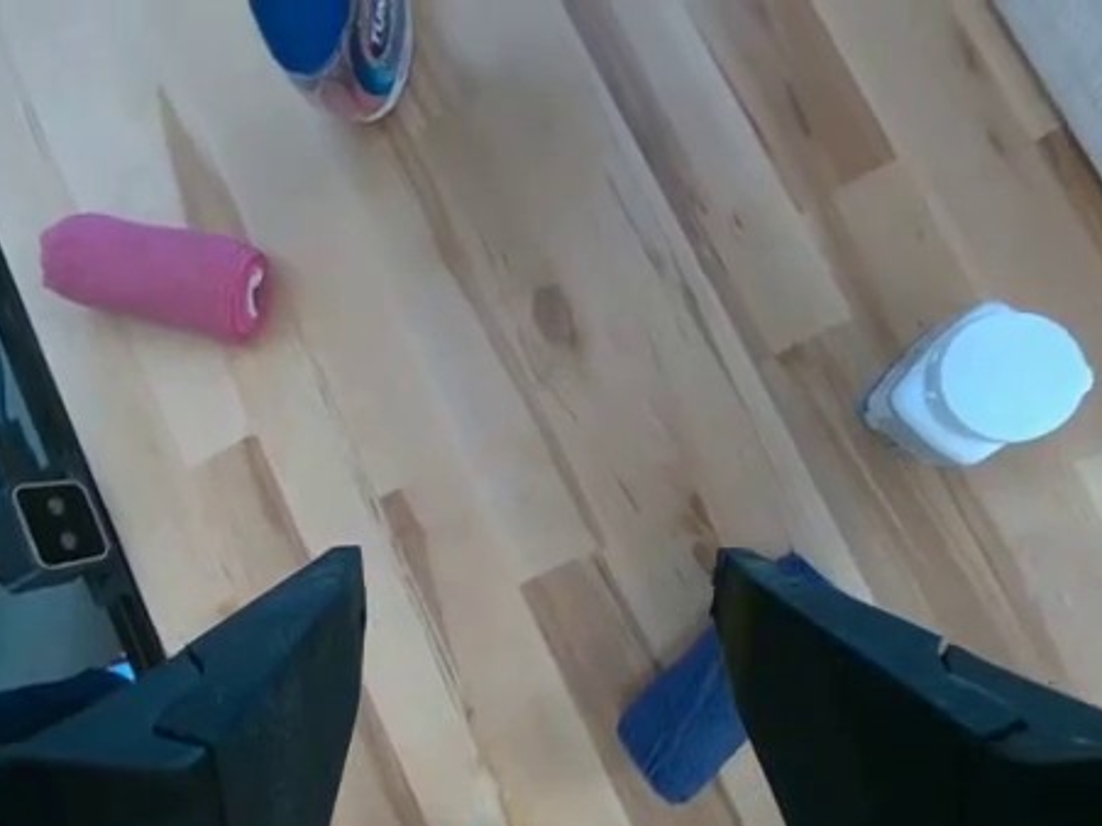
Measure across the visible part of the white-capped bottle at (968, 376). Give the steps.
Physical span: about 4.3 cm
Edge pixels: (943, 325), (1004, 448)
Span in pixels = sqrt((1004 - 943)^2 + (448 - 325)^2) = 137 px
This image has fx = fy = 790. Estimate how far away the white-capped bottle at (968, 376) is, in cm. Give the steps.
Depth = focal length * physical span / span in pixels = 790 * 4.3 / 137 = 24.8 cm
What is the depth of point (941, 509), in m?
0.314
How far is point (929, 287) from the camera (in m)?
0.316
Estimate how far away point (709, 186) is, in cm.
33.8
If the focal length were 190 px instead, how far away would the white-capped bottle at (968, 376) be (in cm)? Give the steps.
Depth = focal length * physical span / span in pixels = 190 * 4.3 / 137 = 6.0 cm
